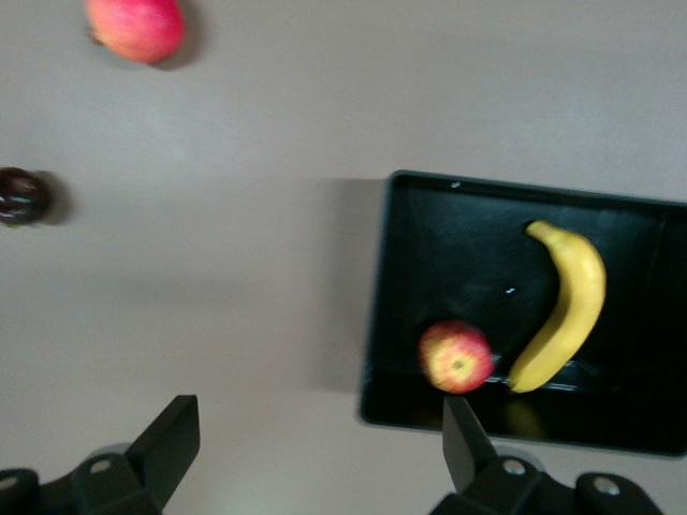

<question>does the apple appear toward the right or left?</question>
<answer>right</answer>
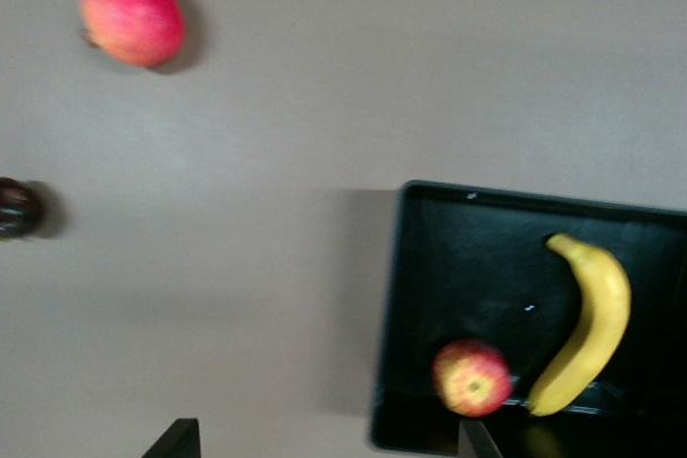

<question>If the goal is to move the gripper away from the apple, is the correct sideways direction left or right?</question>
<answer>left</answer>
